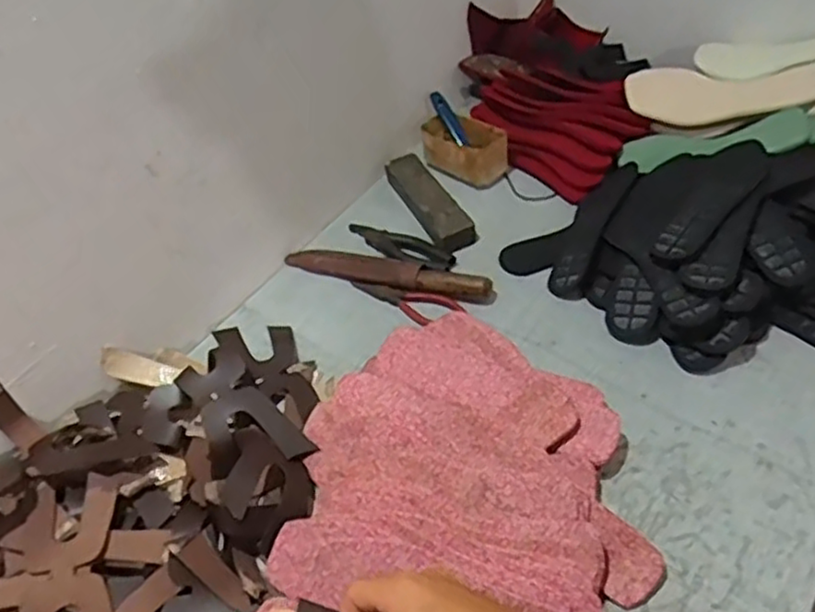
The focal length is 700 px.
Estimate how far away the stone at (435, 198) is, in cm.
97.7
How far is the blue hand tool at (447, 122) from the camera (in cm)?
104.8
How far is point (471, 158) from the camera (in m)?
1.013
